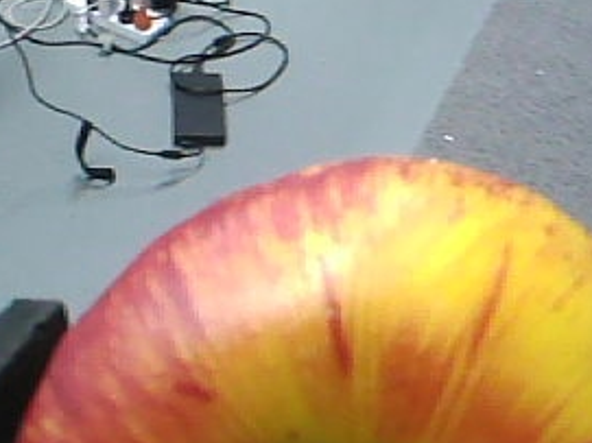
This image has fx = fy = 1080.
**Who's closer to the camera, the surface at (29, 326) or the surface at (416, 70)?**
surface at (29, 326)

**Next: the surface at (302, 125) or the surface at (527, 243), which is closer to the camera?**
surface at (527, 243)

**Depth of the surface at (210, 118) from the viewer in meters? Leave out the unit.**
2.1

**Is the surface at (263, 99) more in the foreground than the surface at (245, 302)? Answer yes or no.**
no

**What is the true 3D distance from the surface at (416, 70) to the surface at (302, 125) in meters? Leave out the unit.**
0.3

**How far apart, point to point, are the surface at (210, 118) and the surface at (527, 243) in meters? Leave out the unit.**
2.0

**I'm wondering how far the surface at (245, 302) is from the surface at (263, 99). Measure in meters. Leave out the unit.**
2.1

